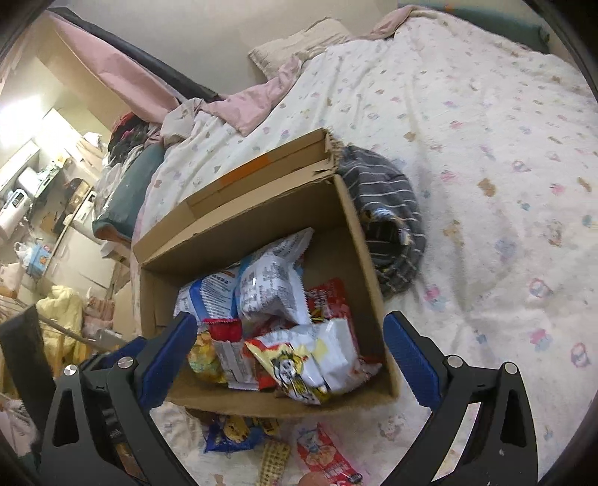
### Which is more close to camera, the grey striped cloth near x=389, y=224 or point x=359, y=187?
The grey striped cloth near x=389, y=224

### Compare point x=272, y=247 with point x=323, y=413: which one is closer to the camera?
Point x=323, y=413

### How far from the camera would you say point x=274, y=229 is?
24.9 cm

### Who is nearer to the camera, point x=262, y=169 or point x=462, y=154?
Point x=462, y=154

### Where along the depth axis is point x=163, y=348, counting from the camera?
7.4 cm

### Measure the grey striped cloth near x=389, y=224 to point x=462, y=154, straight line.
17.0 cm

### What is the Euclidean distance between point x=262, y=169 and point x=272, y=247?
18.0 cm

